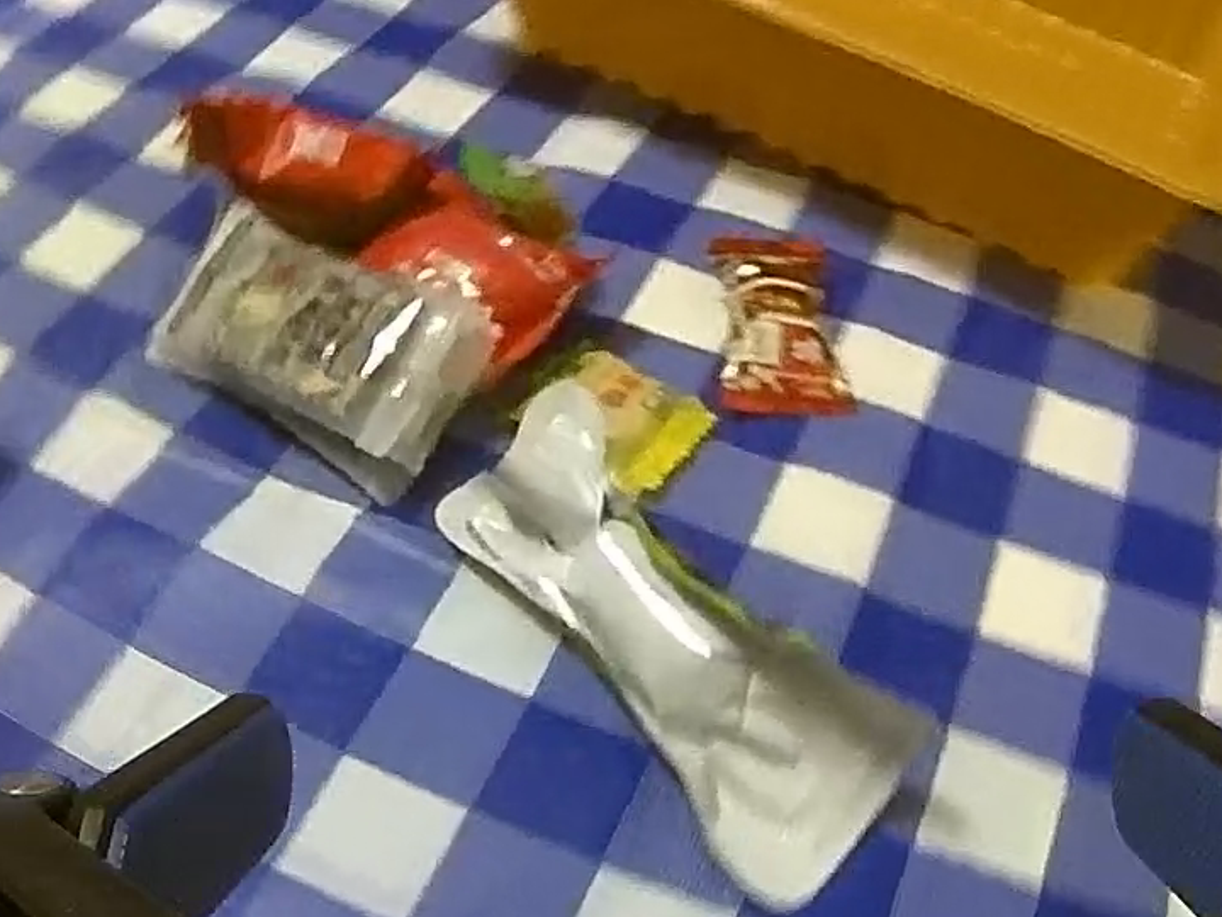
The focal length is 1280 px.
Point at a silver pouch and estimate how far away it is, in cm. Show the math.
Pixel: (706, 675)
Endpoints: (495, 465), (864, 838)
Size in the image = √((864 - 495)² + (838 - 465)²) = 525 px
Physical size ≈ 10.6 cm
Depth = focal length · physical size / size in the image = 1280 · 10.6 / 525 = 25.8 cm
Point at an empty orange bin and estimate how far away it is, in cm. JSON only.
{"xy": [876, 80], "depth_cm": 33.6}
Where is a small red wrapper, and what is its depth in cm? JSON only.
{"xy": [774, 326], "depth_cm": 31.5}
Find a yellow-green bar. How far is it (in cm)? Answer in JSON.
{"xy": [639, 420], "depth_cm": 29.0}
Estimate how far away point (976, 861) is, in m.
0.234
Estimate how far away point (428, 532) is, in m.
0.273
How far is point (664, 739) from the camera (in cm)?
23.8
